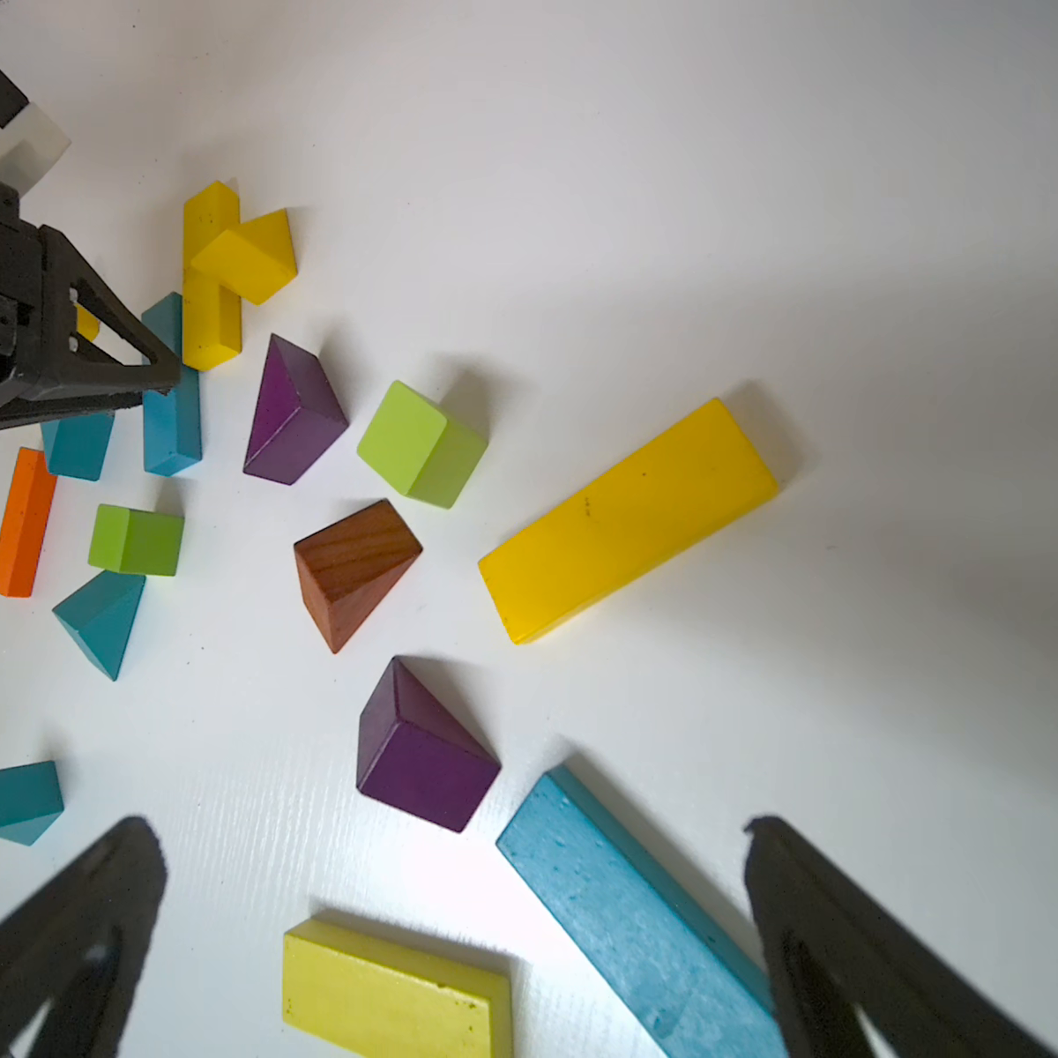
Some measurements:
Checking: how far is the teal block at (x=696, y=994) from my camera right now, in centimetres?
15.4 cm
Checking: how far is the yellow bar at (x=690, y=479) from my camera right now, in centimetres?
17.2 cm
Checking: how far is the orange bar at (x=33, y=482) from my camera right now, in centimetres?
37.4 cm
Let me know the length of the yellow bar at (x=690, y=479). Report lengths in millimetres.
88 mm
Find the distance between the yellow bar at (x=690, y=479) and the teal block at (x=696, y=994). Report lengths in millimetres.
127 mm
